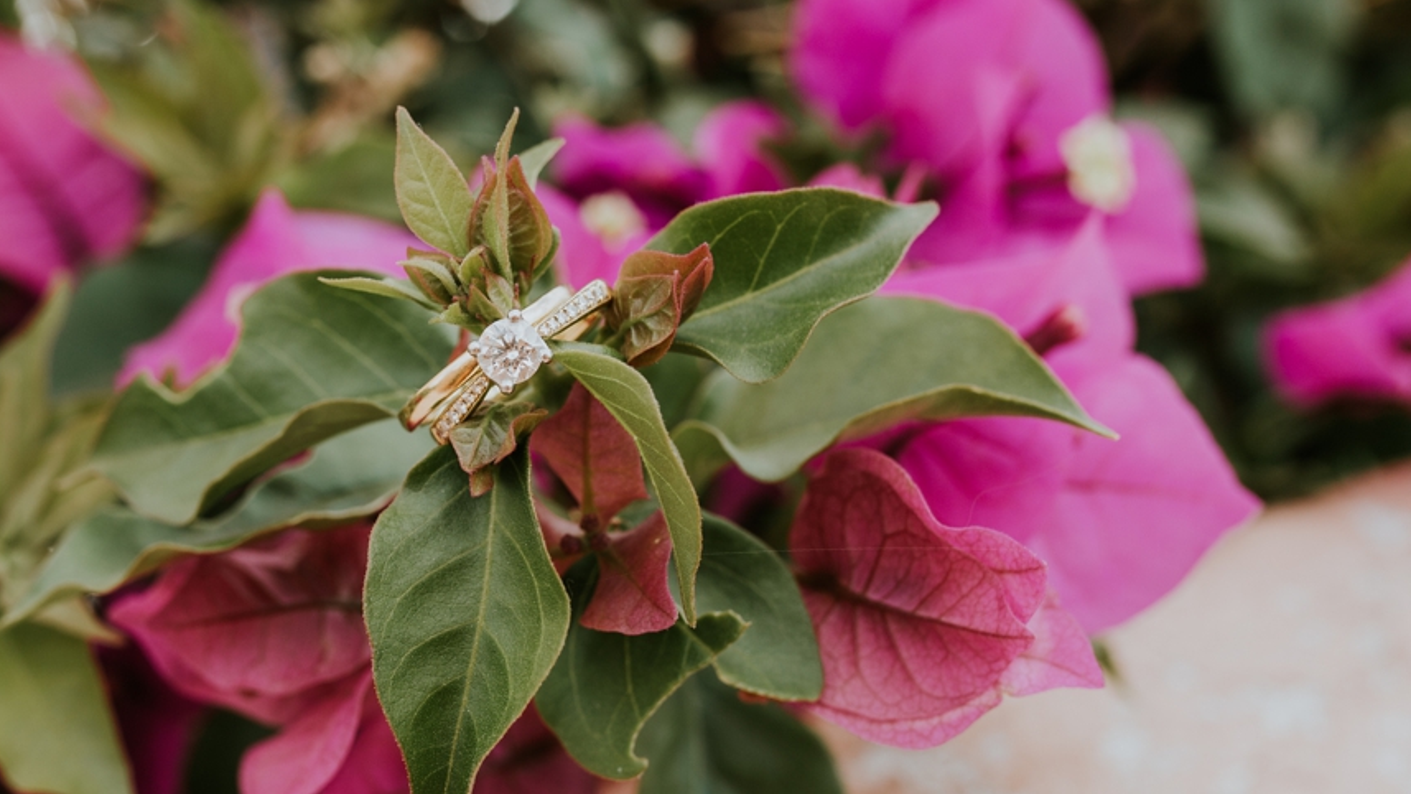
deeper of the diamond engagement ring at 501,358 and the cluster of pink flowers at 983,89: the cluster of pink flowers
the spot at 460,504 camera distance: 126 mm
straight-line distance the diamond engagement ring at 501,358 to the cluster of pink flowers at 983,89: 71 mm
